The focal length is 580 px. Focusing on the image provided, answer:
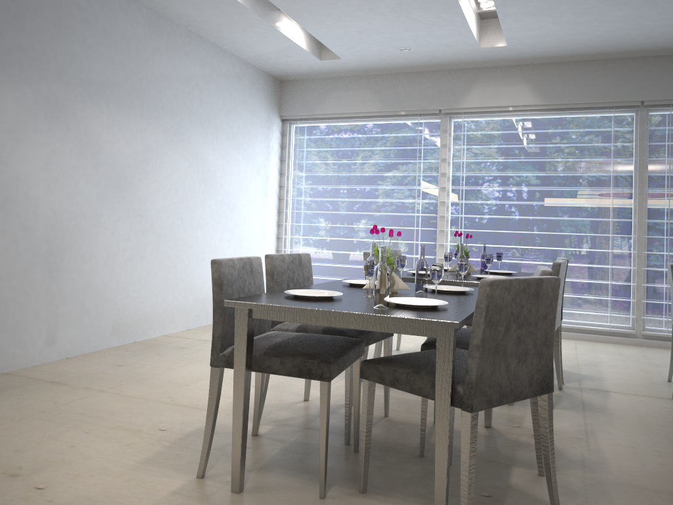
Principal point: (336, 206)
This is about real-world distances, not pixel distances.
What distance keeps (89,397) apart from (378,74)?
4.18m

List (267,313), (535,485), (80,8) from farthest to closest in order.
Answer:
(80,8) → (535,485) → (267,313)

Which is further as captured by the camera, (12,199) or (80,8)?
(80,8)

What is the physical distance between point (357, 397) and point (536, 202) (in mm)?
3649

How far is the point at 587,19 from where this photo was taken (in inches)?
168

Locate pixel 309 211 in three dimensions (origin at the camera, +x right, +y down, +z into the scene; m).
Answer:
(-0.29, 0.05, 6.25)

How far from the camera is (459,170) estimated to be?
18.9ft

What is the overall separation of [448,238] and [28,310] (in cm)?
375

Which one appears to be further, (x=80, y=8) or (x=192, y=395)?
(x=80, y=8)

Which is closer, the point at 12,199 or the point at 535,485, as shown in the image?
the point at 535,485

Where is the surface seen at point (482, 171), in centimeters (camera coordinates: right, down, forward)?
(143, -34, 569)

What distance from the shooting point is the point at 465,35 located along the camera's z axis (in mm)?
4701

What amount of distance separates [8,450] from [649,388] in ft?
11.2

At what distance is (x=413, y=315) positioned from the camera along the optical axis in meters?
1.75

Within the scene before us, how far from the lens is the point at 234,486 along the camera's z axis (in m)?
1.92

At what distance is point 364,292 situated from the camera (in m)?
2.36

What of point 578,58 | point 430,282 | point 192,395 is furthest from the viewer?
point 578,58

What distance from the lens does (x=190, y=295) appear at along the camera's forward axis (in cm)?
493

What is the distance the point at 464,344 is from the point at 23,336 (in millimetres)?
2609

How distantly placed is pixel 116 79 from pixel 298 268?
7.17 feet

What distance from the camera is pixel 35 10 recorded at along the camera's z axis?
3444mm

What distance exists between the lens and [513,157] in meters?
5.50

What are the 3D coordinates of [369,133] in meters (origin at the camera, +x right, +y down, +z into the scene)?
(0.34, -0.78, 6.14)
